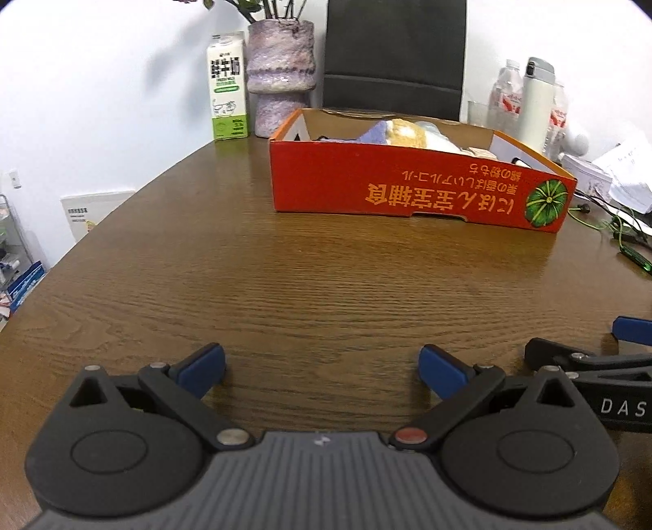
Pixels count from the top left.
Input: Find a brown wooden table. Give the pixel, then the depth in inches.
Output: (285, 285), 8.1 inches
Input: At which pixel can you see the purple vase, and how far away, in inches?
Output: (281, 78), 18.1 inches
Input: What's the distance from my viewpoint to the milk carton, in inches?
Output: Looks like 19.7 inches.
